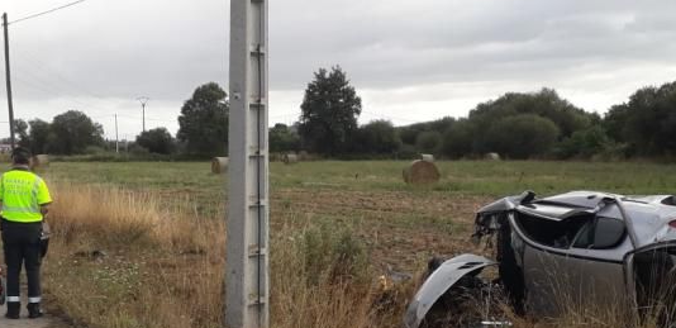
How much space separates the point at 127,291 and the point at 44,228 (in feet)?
3.70

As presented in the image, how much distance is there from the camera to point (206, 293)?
8436mm

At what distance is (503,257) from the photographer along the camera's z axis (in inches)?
281

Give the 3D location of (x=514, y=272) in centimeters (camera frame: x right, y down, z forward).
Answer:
(142, 89, 703)

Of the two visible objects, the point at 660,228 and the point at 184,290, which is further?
the point at 184,290

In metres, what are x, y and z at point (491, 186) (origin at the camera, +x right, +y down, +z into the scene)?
(5.98, 0.92, 34.11)

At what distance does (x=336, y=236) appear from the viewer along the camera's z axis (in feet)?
31.4

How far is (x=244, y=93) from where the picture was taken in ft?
23.5

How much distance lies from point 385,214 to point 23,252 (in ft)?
43.2

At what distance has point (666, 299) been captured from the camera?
19.1 ft

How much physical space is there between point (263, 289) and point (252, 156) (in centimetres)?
114

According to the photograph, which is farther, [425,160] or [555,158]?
[555,158]

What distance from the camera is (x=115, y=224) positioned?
14.3 metres

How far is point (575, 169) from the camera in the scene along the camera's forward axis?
54403 millimetres

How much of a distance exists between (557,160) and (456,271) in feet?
242

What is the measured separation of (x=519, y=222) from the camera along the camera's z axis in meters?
7.01

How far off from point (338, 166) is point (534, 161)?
1795cm

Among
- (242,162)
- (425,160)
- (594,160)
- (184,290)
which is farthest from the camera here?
(594,160)

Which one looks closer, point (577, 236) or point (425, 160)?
point (577, 236)

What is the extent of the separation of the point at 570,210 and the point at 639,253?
728 mm

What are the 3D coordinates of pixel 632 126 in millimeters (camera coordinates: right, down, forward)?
(21721, -2748, 65943)

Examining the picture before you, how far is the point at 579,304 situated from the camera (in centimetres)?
623

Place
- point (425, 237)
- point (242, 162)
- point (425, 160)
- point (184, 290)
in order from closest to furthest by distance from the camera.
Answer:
point (242, 162)
point (184, 290)
point (425, 237)
point (425, 160)
